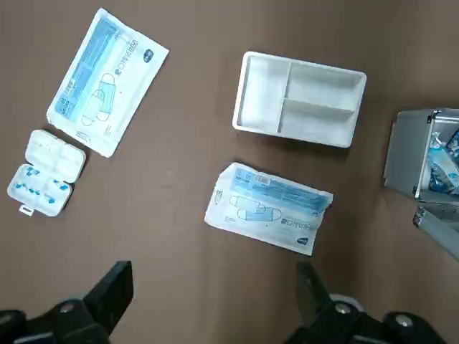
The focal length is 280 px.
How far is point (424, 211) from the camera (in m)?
0.46
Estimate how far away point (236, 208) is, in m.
0.58
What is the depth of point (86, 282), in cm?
61.7
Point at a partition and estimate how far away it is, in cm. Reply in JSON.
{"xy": [300, 99], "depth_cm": 54.9}
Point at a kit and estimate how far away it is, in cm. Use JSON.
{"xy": [424, 165], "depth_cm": 46.6}
